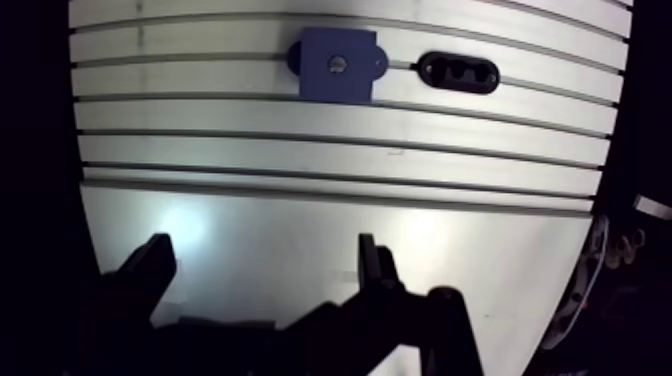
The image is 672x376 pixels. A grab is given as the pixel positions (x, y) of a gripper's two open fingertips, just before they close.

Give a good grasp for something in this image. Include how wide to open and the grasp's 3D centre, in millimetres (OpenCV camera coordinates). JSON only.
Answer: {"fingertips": [[296, 60], [379, 65]], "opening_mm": 90, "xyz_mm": [7, -147, 397]}

